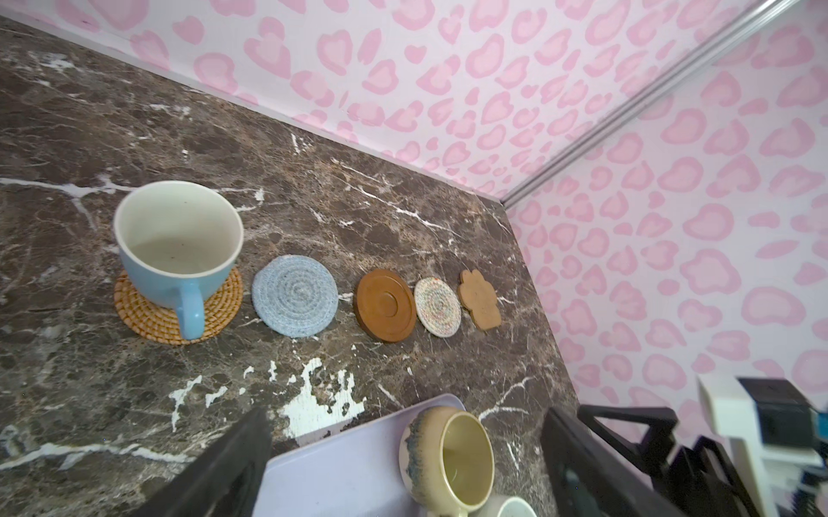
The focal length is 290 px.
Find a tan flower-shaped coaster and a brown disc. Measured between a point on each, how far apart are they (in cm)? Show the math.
Tan flower-shaped coaster: at (475, 291), depth ~ 59.9 cm
Brown disc: at (384, 300), depth ~ 44.9 cm
Offset in the image plane ~ 18.0 cm
Depth offset = 59.9 - 44.9 = 15.0 cm
Straight-line distance = sqrt(offset in the image plane**2 + depth offset**2) = sqrt(18.0**2 + 15.0**2) = 23.4 cm
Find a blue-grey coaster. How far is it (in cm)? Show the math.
Position in the image: (294, 286)
Edges: (269, 263), (322, 329)
Size in pixels = sqrt((322 - 269)**2 + (329 - 263)**2) = 85 px
Physical size ~ 10.4 cm
Distance from the camera = focal length * physical size / size in pixels = 290 * 10.4 / 85 = 35.5 cm
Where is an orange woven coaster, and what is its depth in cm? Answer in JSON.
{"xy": [153, 322], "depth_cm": 27.7}
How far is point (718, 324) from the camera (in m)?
0.565
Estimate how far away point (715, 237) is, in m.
0.576
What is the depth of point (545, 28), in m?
0.502
